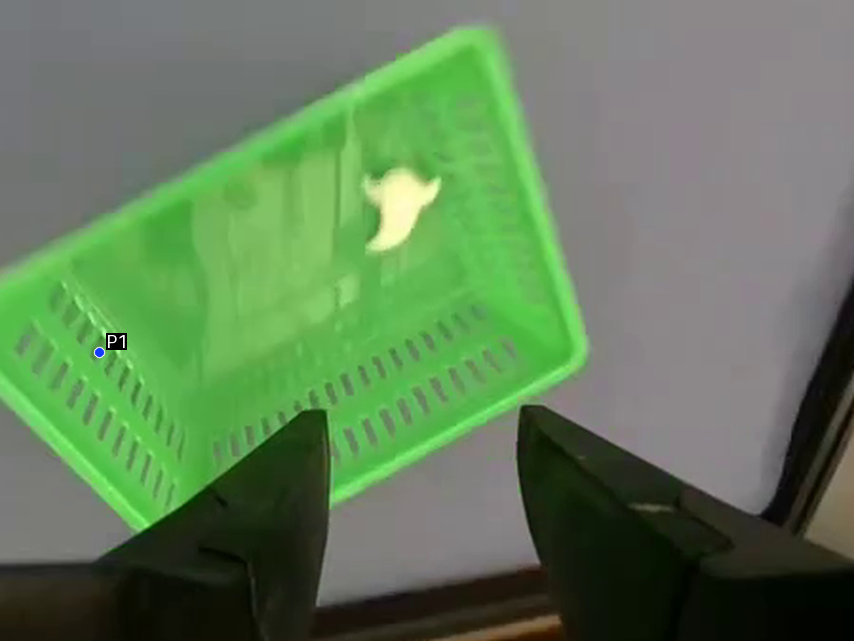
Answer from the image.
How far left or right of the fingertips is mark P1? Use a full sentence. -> The lateral move that lines the hand up with mark P1 is 9.5 cm to the left.
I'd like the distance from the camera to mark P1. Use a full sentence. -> The camera's distance to mark P1 comes out to 20.1 cm.
